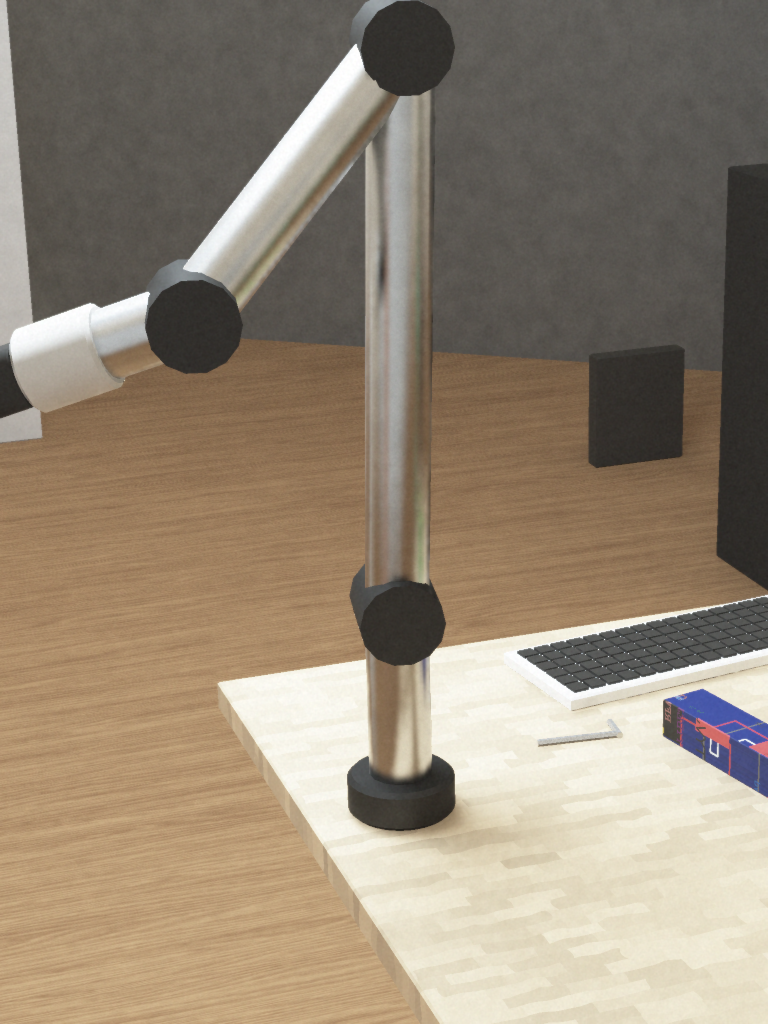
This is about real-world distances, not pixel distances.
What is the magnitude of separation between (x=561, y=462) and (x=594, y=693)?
294.3cm

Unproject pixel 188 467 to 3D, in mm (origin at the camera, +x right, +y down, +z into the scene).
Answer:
(-471, -107, 4880)

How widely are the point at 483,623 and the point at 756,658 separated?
1.902 metres

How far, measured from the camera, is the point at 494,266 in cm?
572.9

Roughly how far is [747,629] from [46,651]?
2.030 meters

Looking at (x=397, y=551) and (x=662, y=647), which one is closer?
(x=397, y=551)

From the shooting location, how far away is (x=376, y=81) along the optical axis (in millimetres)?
1503

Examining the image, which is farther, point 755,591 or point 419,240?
point 755,591

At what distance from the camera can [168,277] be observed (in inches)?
58.51

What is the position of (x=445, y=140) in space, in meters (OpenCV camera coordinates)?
(0.172, -1.038, 5.663)

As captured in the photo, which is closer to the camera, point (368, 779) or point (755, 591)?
point (368, 779)

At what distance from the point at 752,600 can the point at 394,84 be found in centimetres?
84.5

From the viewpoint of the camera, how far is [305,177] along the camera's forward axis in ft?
4.899

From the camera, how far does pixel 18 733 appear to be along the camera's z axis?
11.389 ft

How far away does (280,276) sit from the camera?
235.18 inches

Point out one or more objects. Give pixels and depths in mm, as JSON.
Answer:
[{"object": "hex key", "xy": [583, 737], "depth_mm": 1853}]

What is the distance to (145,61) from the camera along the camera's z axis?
232.65 inches

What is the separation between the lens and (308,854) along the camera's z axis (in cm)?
304.0
